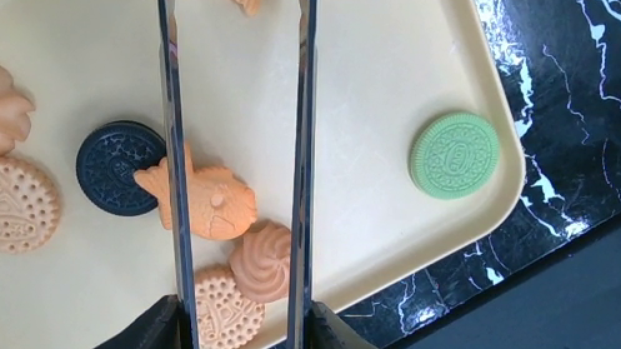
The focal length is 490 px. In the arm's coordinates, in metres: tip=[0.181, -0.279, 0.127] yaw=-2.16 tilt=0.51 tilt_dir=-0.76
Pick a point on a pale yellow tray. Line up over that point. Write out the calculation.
Pale yellow tray: at (65, 13)
Spot straight below the gripper: (229, 219)
Offset right in the image ≈ -0.072 m
Offset up in the image ≈ 0.091 m
Image right, in the arm's axes = (cos(yaw), sin(yaw)) = (cos(-2.16), sin(-2.16)) = (-0.556, -0.831)
Image up, in the arm's axes = (-sin(yaw), cos(yaw)) = (0.831, -0.556)
Move = offset right · image right + offset up · image up = -0.072 · (-0.556, -0.831) + 0.091 · (0.831, -0.556) = (0.116, 0.009) m
New position = tip + move = (0.181, -0.279) + (0.116, 0.009) = (0.297, -0.270) m
Length of the move = √(0.116² + 0.009²) = 0.116 m
Lined up already (within 0.02 m)? 0.116 ≥ 0.02, so no
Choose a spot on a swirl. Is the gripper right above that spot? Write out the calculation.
Swirl: at (259, 259)
Spot straight below the gripper: (229, 219)
Offset right in the image ≈ 0.014 m
Offset up in the image ≈ -0.022 m
Image right, in the arm's axes = (cos(yaw), sin(yaw)) = (cos(-2.16), sin(-2.16)) = (-0.556, -0.831)
Image up, in the arm's axes = (-sin(yaw), cos(yaw)) = (0.831, -0.556)
Move = offset right · image right + offset up · image up = 0.014 · (-0.556, -0.831) + (-0.022) · (0.831, -0.556) = (-0.026, 0.001) m
New position = tip + move = (0.181, -0.279) + (-0.026, 0.001) = (0.155, -0.278) m
Length of the move = √((-0.026)² + 0.001²) = 0.026 m
Lined up (within 0.02 m)? 0.026 ≥ 0.02, so no
